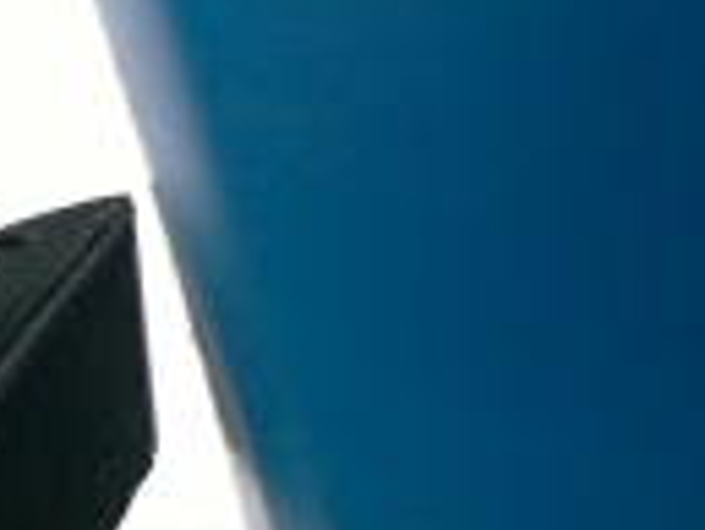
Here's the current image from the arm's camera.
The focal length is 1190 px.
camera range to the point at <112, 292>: 9.2cm.
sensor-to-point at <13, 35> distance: 27.9cm.
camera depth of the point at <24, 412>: 7.9cm.
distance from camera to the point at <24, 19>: 28.5cm.
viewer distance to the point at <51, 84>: 26.1cm.
